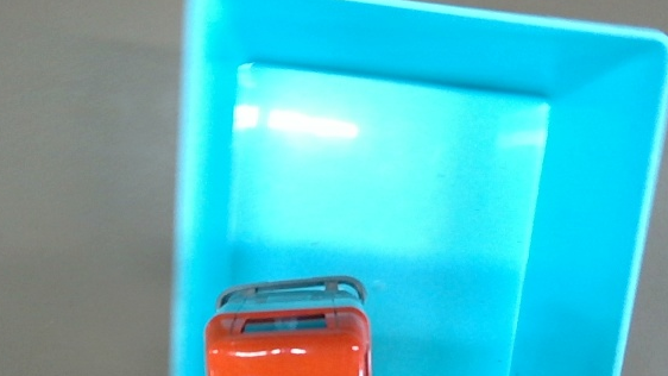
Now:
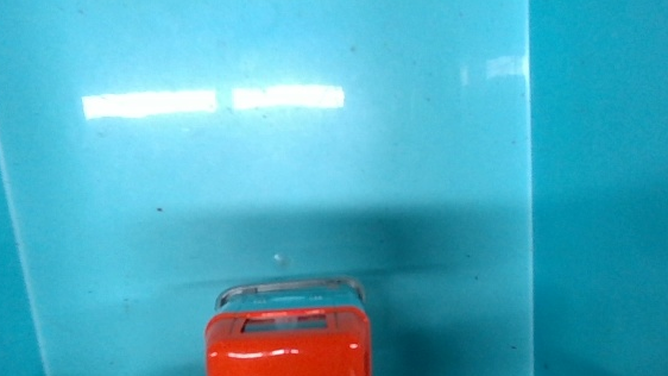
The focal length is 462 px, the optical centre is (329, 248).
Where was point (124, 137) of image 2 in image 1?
[306, 196]
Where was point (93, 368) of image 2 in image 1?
hidden
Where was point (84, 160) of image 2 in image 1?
[281, 205]
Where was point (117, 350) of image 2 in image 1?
hidden
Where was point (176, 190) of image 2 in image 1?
[328, 231]
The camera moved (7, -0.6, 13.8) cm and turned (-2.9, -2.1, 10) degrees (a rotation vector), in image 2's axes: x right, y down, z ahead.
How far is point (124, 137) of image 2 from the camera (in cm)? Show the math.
In image 1: (306, 196)
Lens distortion: small
Without the rotation = (306, 196) rotated by (2.9, 2.1, -10) degrees = (312, 176)
Disparity in x = 312 - 124 = 188 px
Pixels from centre = 312 - 329 = -17 px
Depth = (focal length · move right - pixels from centre · move ahead) / disparity = (462 · 7 - (-17) · 13.8) / 188 = (3234 - (-234.6)) / 188 = 3468.6 / 188 = 18.4 cm
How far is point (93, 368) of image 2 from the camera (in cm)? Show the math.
In image 1: hidden, so can't triangulate
Depth ≈ 19.8 cm
